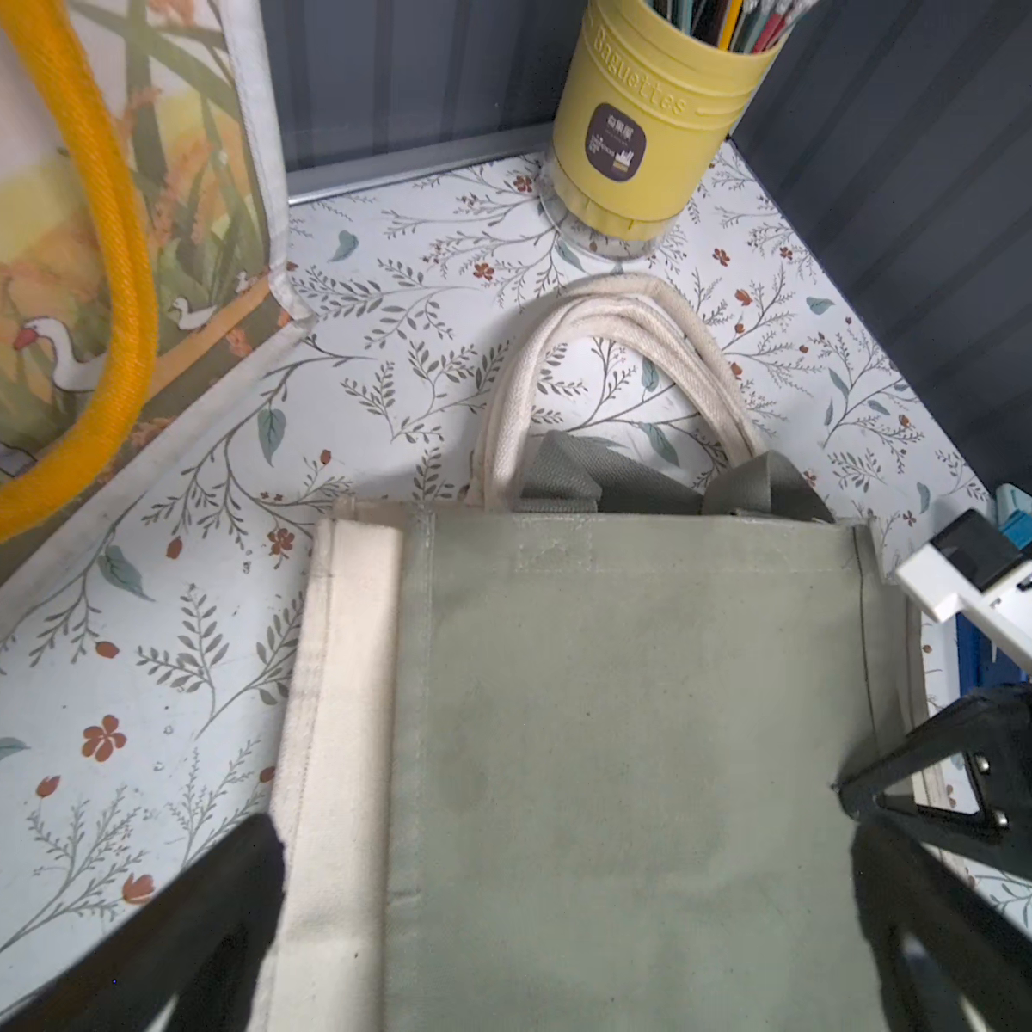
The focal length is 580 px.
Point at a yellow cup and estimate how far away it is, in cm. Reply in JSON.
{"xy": [654, 101], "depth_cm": 32.7}
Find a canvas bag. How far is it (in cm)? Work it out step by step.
Pixel: (648, 672)
Edges: (397, 648), (911, 670)
Span in pixels = √((911 - 397)² + (670 - 648)²) = 514 px
True span ≈ 25.9 cm
Distance from the camera = focal length × true span / span in pixels = 580 × 25.9 / 514 = 29.2 cm
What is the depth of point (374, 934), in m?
0.232
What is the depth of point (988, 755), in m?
0.250
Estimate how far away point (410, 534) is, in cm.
26.3
